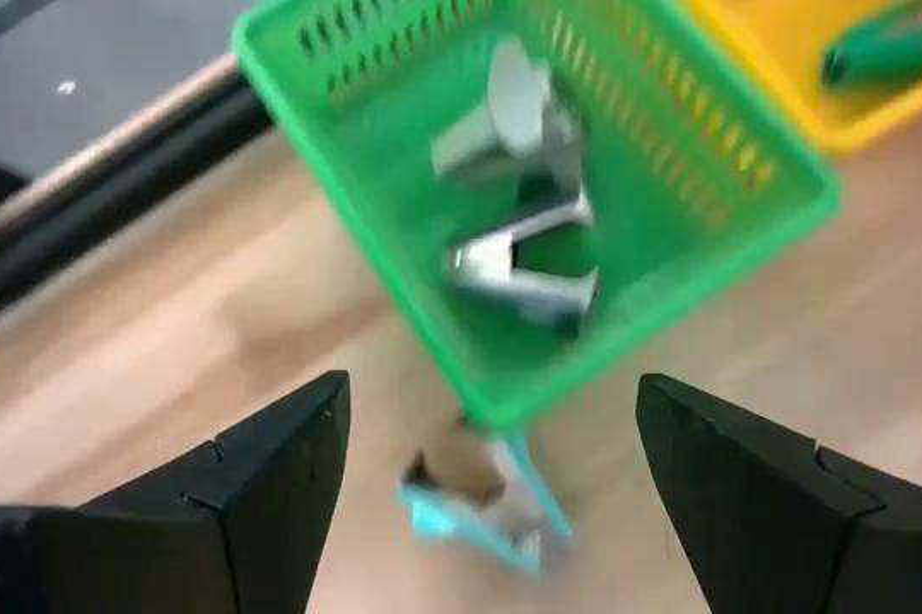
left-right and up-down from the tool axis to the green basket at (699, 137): Right 7cm, then up 5cm.
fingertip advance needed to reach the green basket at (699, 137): 8cm.
